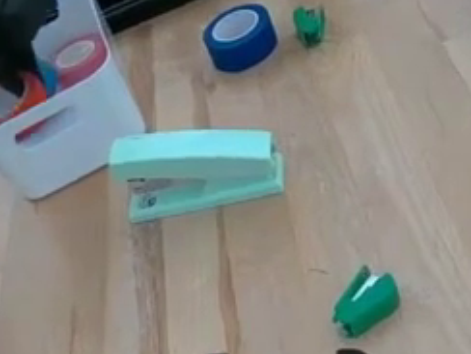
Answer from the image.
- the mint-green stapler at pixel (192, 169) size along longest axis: 11 cm.
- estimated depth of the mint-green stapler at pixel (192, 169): 43 cm.
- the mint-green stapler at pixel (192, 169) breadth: 6 cm.
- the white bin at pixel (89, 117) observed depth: 48 cm.
